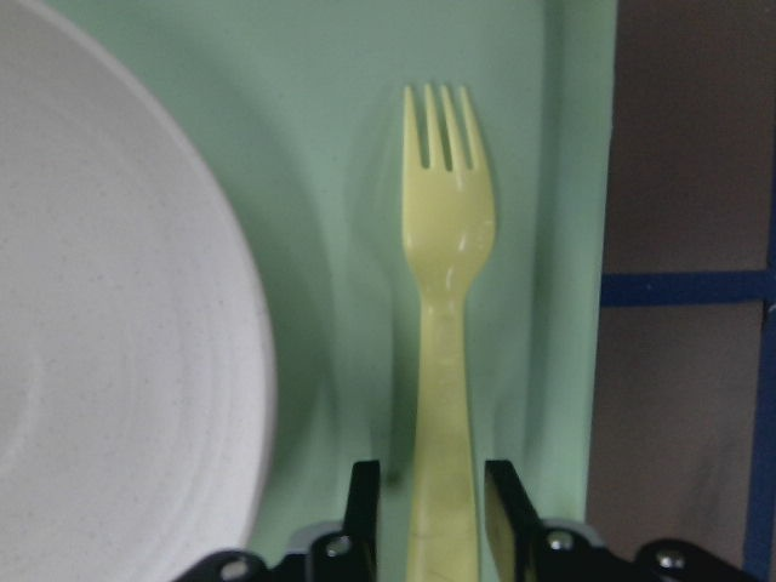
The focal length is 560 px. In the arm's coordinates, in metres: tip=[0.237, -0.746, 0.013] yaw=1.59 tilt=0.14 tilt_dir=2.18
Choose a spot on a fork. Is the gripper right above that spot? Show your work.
Fork: at (449, 212)
Where the gripper would land: (428, 488)
Error right in the image ≈ 0.007 m
Error up in the image ≈ 0.080 m
Image right, in the arm's axes = (cos(yaw), sin(yaw)) = (cos(1.59), sin(1.59)) = (-0.019, 1.000)
Image up, in the arm's axes = (-sin(yaw), cos(yaw)) = (-1.000, -0.019)
Move = error right * image right + error up * image up = 0.007 * (-0.019, 1.000) + 0.080 * (-1.000, -0.019) = (-0.080, 0.005) m
New position = tip + move = (0.237, -0.746) + (-0.080, 0.005) = (0.157, -0.741) m
Distance to move = sqrt((-0.080)^2 + 0.005^2) = 0.080 m
Lined up (within 0.02 m)? 0.080 >= 0.02, so no
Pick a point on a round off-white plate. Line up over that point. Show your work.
Round off-white plate: at (138, 370)
Where the gripper would land: (428, 488)
Error right in the image ≈ -0.080 m
Error up in the image ≈ 0.038 m
Image right, in the arm's axes = (cos(yaw), sin(yaw)) = (cos(1.59), sin(1.59)) = (-0.019, 1.000)
Image up, in the arm's axes = (-sin(yaw), cos(yaw)) = (-1.000, -0.019)
Move = error right * image right + error up * image up = -0.080 * (-0.019, 1.000) + 0.038 * (-1.000, -0.019) = (-0.036, -0.081) m
New position = tip + move = (0.237, -0.746) + (-0.036, -0.081) = (0.201, -0.827) m
Distance to move = sqrt((-0.036)^2 + (-0.081)^2) = 0.089 m
Lined up before the move (within 0.02 m)? 0.089 >= 0.02, so no
